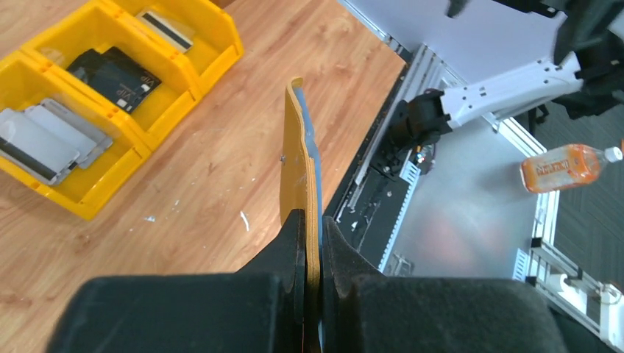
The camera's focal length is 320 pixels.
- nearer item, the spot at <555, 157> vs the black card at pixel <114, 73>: The black card at pixel <114, 73>
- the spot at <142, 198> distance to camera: 46 cm
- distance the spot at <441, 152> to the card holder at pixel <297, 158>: 68 cm
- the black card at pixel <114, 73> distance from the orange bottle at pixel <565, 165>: 95 cm
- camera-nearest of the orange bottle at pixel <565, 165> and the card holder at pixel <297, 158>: The card holder
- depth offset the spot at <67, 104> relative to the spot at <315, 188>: 30 cm
